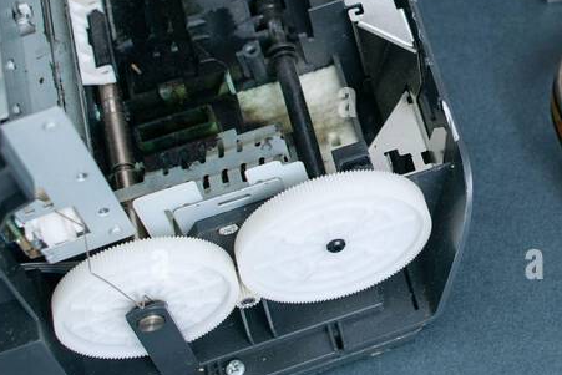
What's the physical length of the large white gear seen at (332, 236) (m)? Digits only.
0.056
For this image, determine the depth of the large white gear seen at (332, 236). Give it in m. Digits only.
0.545
